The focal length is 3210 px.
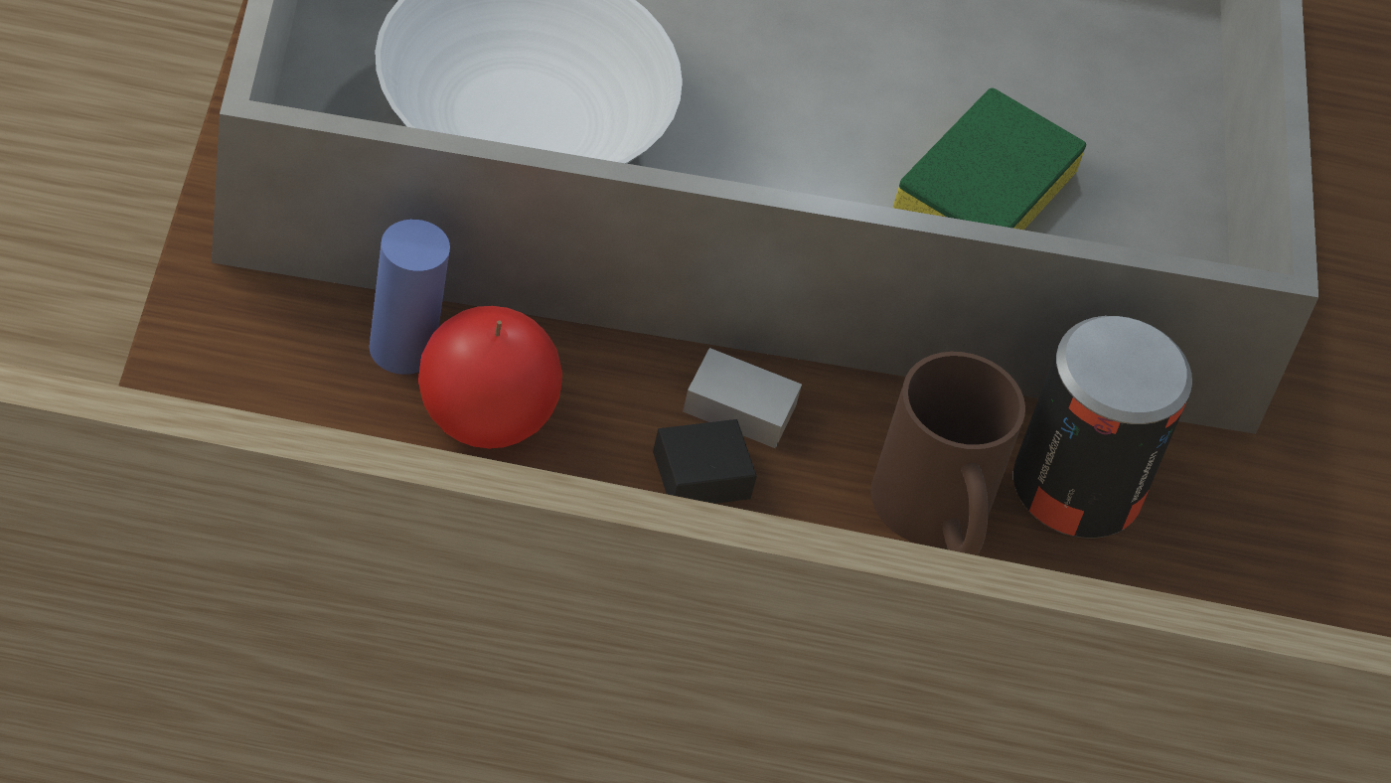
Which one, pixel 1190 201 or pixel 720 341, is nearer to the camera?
pixel 720 341

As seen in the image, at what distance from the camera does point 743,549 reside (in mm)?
1335

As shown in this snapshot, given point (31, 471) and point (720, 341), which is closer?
point (31, 471)

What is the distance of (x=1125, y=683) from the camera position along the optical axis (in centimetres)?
137.2

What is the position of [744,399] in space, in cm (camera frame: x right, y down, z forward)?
(2.7, 0.5, 176.7)

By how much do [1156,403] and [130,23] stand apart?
1521mm

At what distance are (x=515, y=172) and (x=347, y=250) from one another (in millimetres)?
120

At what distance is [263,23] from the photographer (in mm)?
1752

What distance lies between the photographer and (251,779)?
59.77 inches

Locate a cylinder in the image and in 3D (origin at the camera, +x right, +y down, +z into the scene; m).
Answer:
[407,294], at (-0.154, -0.052, 1.715)

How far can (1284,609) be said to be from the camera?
1.76m

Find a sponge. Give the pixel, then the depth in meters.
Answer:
(993, 166), 1.897 meters

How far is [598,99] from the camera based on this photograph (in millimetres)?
1910

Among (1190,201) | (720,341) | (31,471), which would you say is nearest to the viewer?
(31,471)

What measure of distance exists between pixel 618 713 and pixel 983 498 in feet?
1.03

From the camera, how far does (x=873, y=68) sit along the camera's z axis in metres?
1.97

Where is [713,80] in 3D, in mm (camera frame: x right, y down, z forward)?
(11, -188, 1943)

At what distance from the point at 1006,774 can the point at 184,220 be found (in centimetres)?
63.1

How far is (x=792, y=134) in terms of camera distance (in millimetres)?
1925
